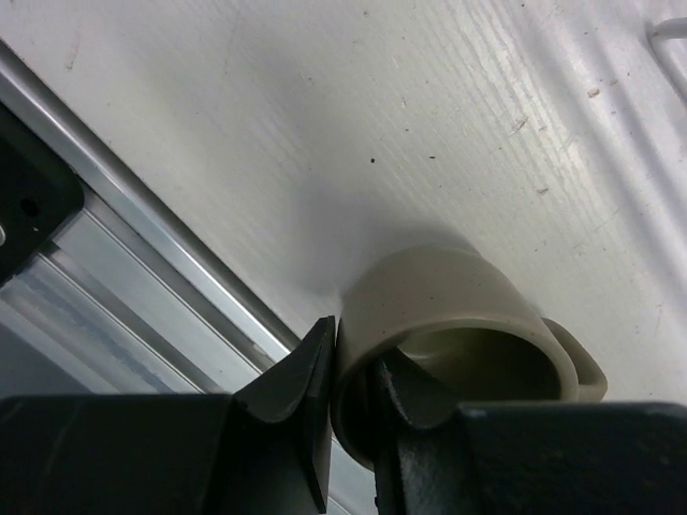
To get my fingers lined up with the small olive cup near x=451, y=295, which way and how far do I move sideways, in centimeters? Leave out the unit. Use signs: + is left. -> -2.7
